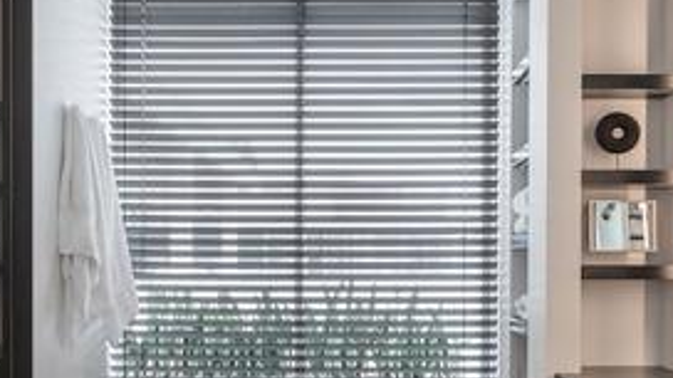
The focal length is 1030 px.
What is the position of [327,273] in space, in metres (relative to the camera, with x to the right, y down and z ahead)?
(-0.04, 0.36, 4.40)

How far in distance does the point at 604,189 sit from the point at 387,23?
4.29 ft

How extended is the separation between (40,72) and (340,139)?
139 centimetres

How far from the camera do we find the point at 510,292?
414 centimetres

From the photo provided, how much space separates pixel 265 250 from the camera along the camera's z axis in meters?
4.40

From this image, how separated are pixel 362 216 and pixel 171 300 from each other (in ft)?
2.93

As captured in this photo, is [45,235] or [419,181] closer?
[45,235]

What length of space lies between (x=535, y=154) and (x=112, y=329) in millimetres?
1699

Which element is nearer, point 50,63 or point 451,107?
point 50,63

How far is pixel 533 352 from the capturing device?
144 inches

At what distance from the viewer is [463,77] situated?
175 inches

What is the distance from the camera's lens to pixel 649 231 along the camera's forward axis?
11.7 feet

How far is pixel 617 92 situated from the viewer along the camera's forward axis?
11.8ft

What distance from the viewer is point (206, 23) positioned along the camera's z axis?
448 centimetres

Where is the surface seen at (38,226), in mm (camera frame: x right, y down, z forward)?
(-998, 126, 3433)

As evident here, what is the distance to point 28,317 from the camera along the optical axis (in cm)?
331

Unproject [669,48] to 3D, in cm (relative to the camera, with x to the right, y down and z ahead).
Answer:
(116, -49, 365)

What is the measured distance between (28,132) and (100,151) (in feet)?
1.81

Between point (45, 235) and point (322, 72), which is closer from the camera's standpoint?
point (45, 235)

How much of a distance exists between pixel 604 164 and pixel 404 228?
3.29ft

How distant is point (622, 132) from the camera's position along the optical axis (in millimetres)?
3658
